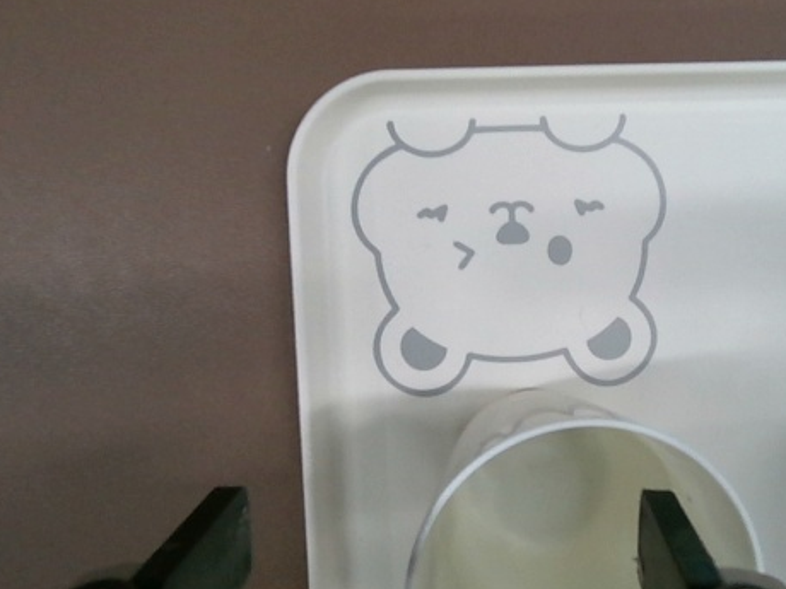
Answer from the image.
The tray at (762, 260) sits 139mm from the gripper's fingertips.
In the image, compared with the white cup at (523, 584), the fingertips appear higher.
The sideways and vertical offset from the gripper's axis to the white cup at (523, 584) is 23mm to the right and 44mm down.
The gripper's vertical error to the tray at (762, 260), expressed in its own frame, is 62mm up.
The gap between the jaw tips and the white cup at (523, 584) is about 70mm.
